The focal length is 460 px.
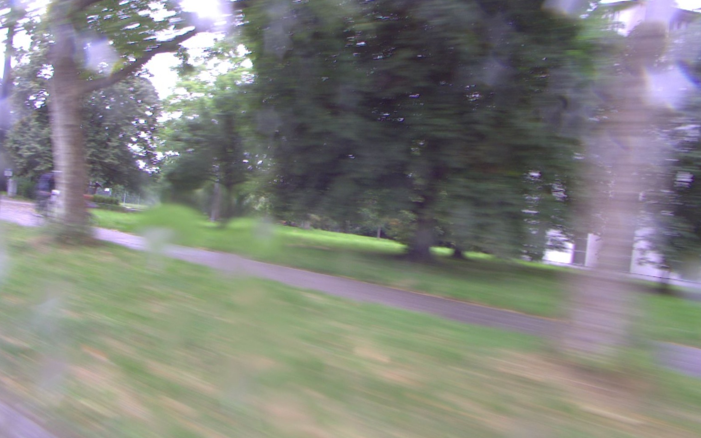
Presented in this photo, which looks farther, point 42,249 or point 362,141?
point 362,141

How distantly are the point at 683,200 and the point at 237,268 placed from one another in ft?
50.4

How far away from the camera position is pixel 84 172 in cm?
932

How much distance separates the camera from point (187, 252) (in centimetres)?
1128

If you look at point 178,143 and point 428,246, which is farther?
point 178,143

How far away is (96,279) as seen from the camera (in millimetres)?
6511

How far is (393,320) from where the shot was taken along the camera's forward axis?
591 centimetres

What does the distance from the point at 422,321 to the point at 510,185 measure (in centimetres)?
717

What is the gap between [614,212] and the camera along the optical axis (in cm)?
422

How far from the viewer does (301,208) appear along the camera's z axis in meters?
14.9

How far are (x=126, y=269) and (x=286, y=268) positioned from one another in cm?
397

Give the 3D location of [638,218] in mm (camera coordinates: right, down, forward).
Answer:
(2506, -4, 4179)

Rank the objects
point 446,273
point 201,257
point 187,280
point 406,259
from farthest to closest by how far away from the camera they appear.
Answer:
point 406,259 → point 446,273 → point 201,257 → point 187,280

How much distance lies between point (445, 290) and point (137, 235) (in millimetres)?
10093

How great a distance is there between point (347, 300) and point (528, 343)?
2.95m

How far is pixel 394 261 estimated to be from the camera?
52.7 ft

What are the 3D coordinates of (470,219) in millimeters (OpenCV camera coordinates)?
(3100, 16, 12099)

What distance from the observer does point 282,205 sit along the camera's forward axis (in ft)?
55.4

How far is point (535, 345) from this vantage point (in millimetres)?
5204

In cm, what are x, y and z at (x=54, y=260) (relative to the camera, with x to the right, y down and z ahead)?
(-518, 68, 759)

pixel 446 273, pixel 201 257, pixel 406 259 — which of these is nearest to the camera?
pixel 201 257

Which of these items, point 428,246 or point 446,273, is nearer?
point 446,273

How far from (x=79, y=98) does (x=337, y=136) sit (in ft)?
19.7
